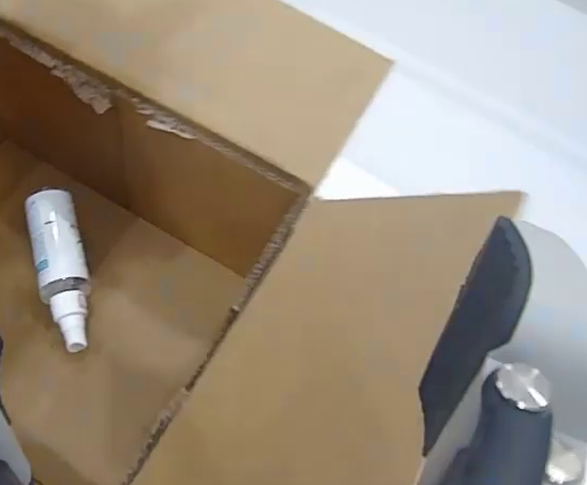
How much distance lies between the surface at (449, 75) and the bottle seen at (57, 261), point to point? Tell me briefly.
Answer: Straight line: 1.387 m.
Along the viewing direction, how far away is the surface at (481, 312)? Tell me briefly.
Answer: Maybe 0.094 m.
What is the true 3D distance from the surface at (488, 380) to the surface at (481, 312)? Answer in a sentence.
Answer: It's about 0.015 m.
Please estimate how far the surface at (252, 228) lies from the surface at (319, 228). Tell me briefly.
Answer: Best guess: 0.102 m.
Find how much deeper the bottle seen at (57, 261) is than the surface at (488, 380) in this image. Tell me briefly.
Answer: 0.296 m farther.
distance from the surface at (371, 276) to the surface at (109, 316)? Tell me briefly.
Answer: About 0.255 m, straight-line.
